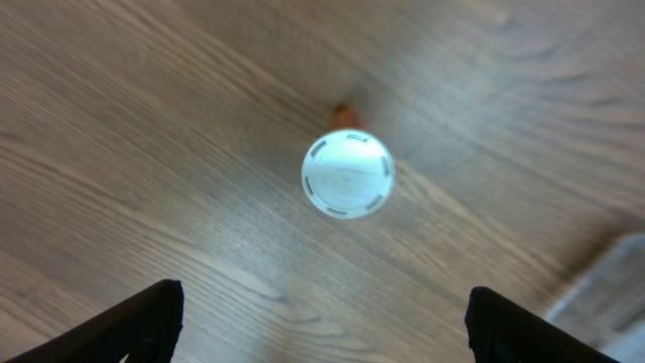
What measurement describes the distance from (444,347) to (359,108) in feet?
0.767

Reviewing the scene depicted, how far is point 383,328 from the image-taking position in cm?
30.2

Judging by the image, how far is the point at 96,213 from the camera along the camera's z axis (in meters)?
0.290

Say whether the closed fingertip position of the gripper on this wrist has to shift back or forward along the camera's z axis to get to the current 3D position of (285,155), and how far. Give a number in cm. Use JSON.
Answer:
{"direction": "forward", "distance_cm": 16.5}

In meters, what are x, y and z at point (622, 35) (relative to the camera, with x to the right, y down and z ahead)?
(0.200, -0.098, 0.217)

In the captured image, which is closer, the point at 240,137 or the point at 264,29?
the point at 264,29

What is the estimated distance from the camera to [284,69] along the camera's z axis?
0.241 meters

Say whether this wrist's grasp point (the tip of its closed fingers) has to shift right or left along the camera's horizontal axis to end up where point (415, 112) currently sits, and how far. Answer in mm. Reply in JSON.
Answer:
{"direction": "right", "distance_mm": 69}

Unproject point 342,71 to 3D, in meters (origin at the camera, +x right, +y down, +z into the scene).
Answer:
(0.013, -0.081, 0.238)

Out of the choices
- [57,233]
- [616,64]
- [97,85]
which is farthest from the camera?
[57,233]

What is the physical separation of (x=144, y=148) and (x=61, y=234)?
125 millimetres

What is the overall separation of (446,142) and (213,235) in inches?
8.23

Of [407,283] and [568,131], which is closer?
[568,131]

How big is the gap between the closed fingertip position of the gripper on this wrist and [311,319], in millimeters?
231

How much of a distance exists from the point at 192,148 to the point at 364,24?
0.162 m

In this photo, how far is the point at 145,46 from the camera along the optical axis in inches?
9.61

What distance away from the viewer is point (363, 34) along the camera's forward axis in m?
0.230

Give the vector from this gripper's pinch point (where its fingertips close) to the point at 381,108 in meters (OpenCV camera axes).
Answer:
(0.044, -0.089, 0.148)

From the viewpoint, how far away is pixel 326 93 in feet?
0.799

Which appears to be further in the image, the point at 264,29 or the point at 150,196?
the point at 150,196

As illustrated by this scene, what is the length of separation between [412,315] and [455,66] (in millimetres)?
213

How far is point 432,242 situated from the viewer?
0.272 m

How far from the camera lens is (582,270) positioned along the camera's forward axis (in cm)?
26.9

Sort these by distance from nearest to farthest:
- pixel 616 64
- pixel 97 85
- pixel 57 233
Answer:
pixel 616 64 < pixel 97 85 < pixel 57 233

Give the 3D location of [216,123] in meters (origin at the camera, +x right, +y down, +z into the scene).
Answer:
(-0.085, -0.046, 0.257)

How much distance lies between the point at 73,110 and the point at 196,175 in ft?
0.365

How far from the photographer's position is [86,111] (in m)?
0.263
